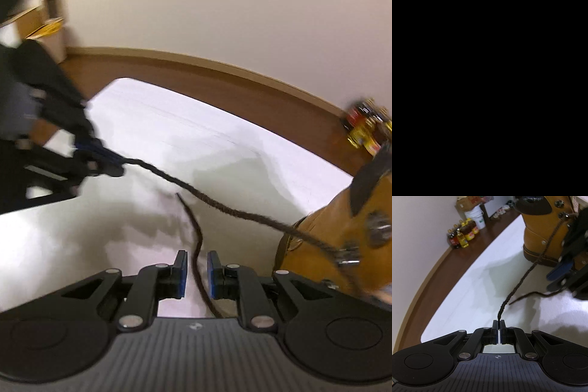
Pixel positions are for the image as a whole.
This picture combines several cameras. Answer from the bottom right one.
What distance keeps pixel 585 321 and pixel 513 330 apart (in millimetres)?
212

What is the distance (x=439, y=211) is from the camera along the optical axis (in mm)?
1254

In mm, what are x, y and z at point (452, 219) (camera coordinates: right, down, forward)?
(-654, -1244, 1520)

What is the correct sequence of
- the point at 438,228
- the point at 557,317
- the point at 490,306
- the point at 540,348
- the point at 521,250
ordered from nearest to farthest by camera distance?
the point at 540,348, the point at 557,317, the point at 490,306, the point at 521,250, the point at 438,228

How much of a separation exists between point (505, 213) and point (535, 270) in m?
2.539

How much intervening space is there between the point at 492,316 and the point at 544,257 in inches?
7.67

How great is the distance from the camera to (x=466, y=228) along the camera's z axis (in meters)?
1.584

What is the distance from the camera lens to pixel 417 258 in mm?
1288

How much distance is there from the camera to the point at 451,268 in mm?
1577

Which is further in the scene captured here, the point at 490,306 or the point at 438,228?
the point at 438,228

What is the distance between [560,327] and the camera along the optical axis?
0.651ft

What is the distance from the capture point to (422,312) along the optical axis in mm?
1381

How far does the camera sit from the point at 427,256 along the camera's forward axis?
1.437 m

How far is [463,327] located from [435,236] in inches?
65.93

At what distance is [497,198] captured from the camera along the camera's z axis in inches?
74.91

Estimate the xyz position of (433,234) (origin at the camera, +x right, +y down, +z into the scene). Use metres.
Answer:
(-0.859, -0.874, 1.357)

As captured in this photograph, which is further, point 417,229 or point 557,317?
point 417,229
